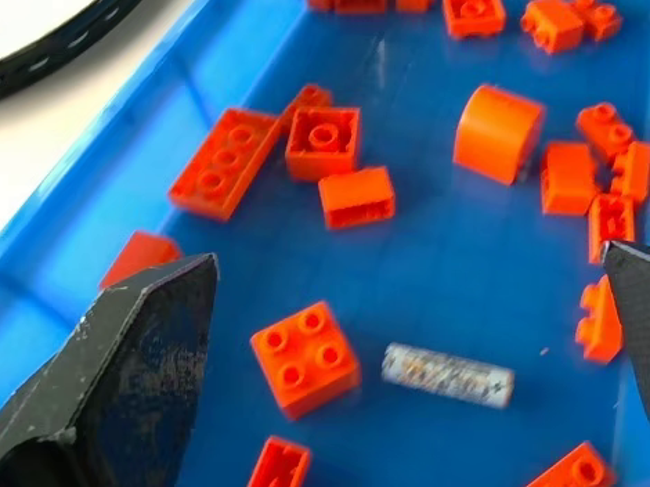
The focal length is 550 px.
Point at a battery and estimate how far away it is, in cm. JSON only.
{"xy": [448, 377], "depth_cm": 19.2}
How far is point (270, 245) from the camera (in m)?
0.241
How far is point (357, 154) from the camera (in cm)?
25.5
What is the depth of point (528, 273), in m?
0.226
